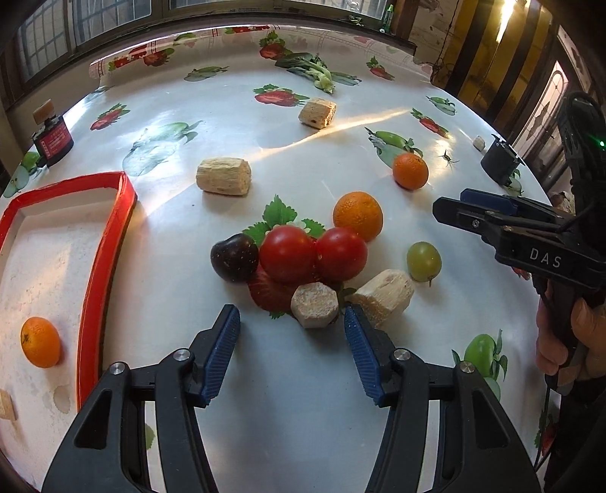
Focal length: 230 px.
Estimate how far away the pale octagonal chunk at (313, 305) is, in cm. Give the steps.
Real span ≈ 2.5 cm
Opposite edges: (291, 308), (338, 302)
Apparent span = √((338 − 291)² + (308 − 302)²) = 47 px
Distance = focal length × real span ÷ apparent span = 230 × 2.5 ÷ 47 = 12.2 cm
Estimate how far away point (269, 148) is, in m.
0.21
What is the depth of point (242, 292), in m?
0.14
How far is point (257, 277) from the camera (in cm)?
13.6
